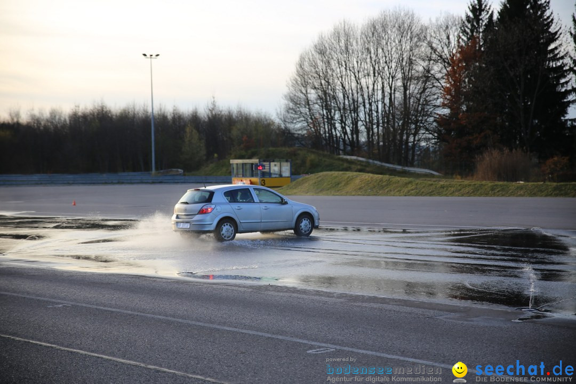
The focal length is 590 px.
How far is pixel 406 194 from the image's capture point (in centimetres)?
3534

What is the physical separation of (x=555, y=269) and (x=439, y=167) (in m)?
60.6

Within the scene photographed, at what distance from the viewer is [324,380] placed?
5266 millimetres

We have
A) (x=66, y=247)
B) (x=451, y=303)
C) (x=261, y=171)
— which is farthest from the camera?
(x=261, y=171)

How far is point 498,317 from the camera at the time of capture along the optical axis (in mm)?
7566

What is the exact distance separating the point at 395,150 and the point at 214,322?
214 feet

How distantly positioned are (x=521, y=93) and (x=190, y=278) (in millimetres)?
43309

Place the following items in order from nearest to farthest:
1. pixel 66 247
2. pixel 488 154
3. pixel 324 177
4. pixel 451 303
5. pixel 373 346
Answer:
pixel 373 346
pixel 451 303
pixel 66 247
pixel 488 154
pixel 324 177

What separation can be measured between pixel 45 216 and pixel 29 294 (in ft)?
61.1

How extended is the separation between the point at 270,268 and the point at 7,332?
5.61 m

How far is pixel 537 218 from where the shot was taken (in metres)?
21.1

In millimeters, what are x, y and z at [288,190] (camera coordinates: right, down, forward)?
(21, -144, 45344)

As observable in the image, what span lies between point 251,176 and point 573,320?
1799 inches

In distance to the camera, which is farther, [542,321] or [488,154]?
[488,154]

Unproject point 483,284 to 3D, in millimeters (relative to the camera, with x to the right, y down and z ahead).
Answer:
(3267, 1538, 9836)

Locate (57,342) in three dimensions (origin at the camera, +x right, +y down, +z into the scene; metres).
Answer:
(-2.57, 1.68, 6.57)

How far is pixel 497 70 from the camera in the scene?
48.0 meters

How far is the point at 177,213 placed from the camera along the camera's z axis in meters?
16.6

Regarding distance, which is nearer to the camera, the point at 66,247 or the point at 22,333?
the point at 22,333

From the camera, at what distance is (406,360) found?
18.9ft

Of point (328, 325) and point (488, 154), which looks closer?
point (328, 325)

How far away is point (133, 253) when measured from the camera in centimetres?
1432

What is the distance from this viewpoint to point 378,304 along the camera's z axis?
8.34 metres
